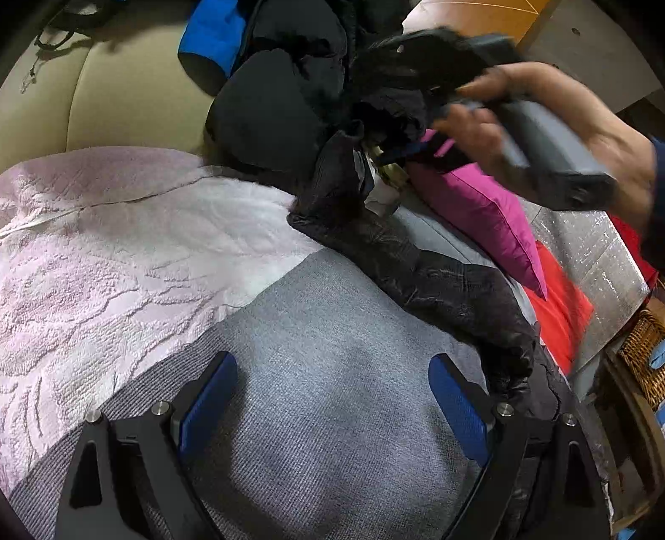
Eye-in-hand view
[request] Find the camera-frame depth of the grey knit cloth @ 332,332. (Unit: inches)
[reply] 6.4
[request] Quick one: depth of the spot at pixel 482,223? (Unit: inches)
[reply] 14.3
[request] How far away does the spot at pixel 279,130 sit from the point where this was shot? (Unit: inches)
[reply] 8.5
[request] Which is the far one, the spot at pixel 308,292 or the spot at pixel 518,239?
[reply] spot at pixel 518,239
